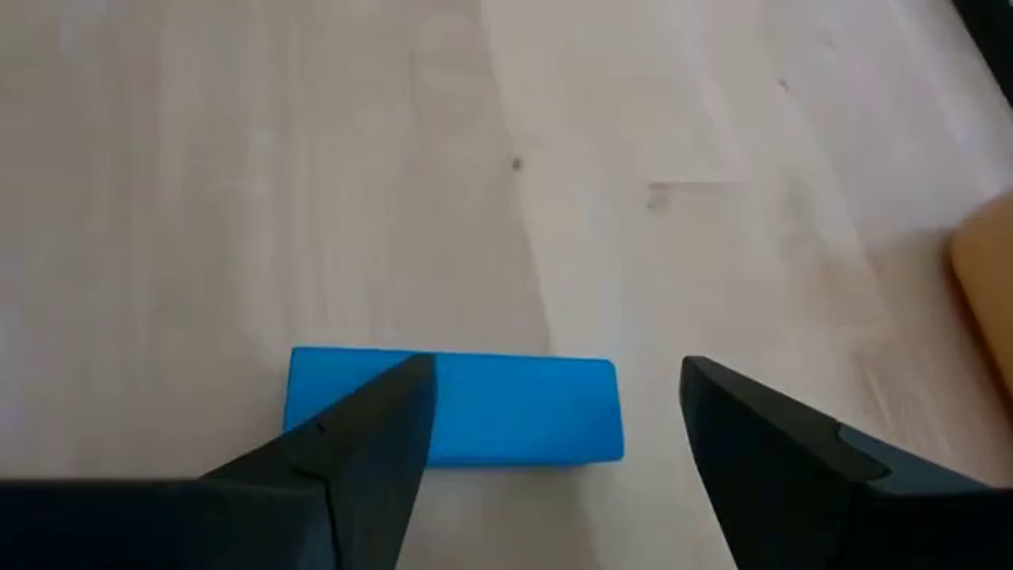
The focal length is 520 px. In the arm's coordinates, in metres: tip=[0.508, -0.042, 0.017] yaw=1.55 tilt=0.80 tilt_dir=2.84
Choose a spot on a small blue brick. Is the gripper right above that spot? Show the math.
Small blue brick: at (474, 415)
Where the gripper would land: (548, 382)
Error right in the picture ≈ -0.017 m
Error up in the picture ≈ -0.008 m
Picture right, in the arm's axes = (cos(yaw), sin(yaw)) = (cos(1.55), sin(1.55)) = (0.021, 1.000)
Picture up, in the arm's axes = (-sin(yaw), cos(yaw)) = (-1.000, 0.021)
Move = error right · picture right + error up · picture up = -0.017 · (0.021, 1.000) + (-0.008) · (-1.000, 0.021) = (0.008, -0.017) m
Target = tip + move = (0.508, -0.042) + (0.008, -0.017) = (0.516, -0.059) m
Distance to move = √(0.008² + (-0.017)²) = 0.019 m
Lined up (within 0.02 m)? 0.019 < 0.02, so yes
